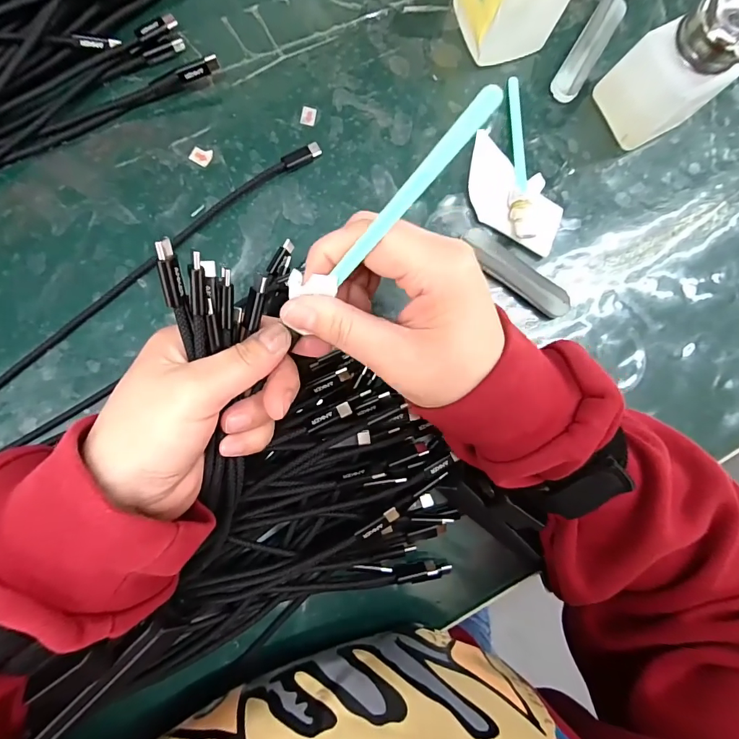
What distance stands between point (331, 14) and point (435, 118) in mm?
99

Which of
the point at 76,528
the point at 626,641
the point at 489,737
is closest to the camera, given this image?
the point at 76,528

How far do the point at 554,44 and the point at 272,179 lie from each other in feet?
0.735

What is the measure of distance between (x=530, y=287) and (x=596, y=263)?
2.28 inches

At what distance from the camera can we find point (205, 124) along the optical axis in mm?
256

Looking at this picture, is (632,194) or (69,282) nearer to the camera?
(69,282)

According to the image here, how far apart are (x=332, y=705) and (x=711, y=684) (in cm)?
17.9

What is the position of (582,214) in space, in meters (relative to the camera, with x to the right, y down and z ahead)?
(0.148, -0.109, 0.276)

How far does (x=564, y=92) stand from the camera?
27.3 centimetres

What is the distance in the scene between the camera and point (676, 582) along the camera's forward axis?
0.207 metres

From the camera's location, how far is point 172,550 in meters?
0.164

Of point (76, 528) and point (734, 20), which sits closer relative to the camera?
point (76, 528)

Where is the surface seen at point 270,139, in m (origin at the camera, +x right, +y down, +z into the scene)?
(-0.065, -0.152, 0.258)

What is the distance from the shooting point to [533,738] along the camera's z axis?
0.180m

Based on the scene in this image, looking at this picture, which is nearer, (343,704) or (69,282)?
(343,704)

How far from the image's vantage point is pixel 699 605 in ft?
0.652

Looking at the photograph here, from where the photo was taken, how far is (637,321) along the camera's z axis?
10.92 inches

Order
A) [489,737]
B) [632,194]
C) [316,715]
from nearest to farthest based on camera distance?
[489,737] < [316,715] < [632,194]

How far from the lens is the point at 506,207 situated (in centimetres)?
26.4

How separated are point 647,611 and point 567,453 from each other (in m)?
0.114

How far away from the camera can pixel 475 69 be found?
0.275m

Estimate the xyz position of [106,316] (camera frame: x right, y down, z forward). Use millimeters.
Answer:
(-162, -33, 245)
